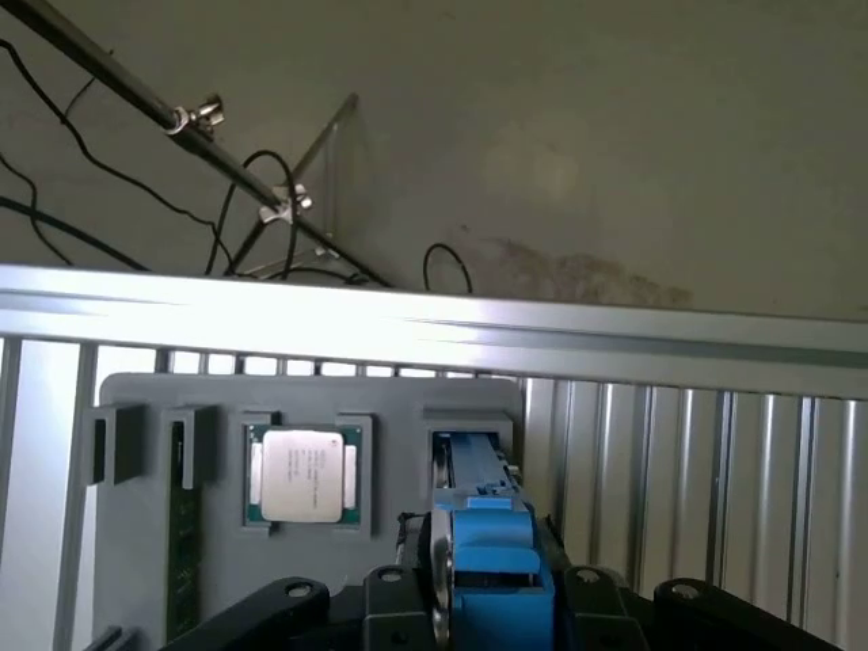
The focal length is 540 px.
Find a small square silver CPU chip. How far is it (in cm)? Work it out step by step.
Location: (303, 460)
Endpoints: (300, 522), (303, 431)
Apparent size = √((303 - 300)² + (522 - 431)²) = 91 px
Physical size ≈ 4.2 cm
Distance = focal length × physical size / apparent size = 540 × 4.2 / 91 = 24.9 cm
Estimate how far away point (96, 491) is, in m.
0.262
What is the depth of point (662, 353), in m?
0.265
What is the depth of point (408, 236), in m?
1.120
